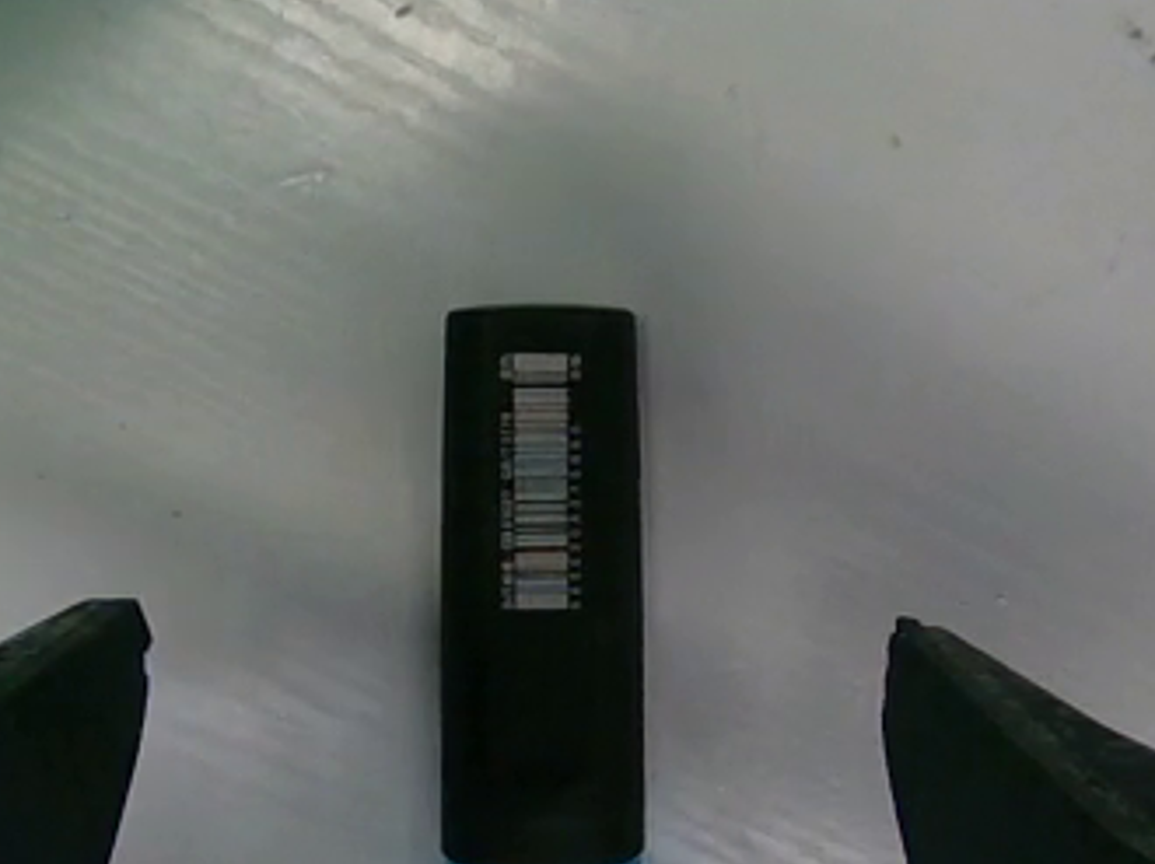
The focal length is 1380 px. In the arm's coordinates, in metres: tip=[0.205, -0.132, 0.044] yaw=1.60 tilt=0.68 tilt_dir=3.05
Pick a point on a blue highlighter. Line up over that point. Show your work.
Blue highlighter: pixel (540, 376)
Where the gripper would land: (495, 587)
Error right in the picture ~ 0.006 m
Error up in the picture ~ 0.027 m
Picture right, in the arm's axes = (cos(yaw), sin(yaw)) = (cos(1.60), sin(1.60)) = (-0.029, 1.000)
Picture up, in the arm's axes = (-sin(yaw), cos(yaw)) = (-1.000, -0.029)
Move = error right * picture right + error up * picture up = 0.006 * (-0.029, 1.000) + 0.027 * (-1.000, -0.029) = (-0.027, 0.005) m
Goal = tip + move = (0.205, -0.132) + (-0.027, 0.005) = (0.178, -0.127) m
Distance to move = sqrt((-0.027)**2 + 0.005**2) = 0.027 m
Lined up before moving (within 0.02 m)? 0.027 >= 0.02, so no
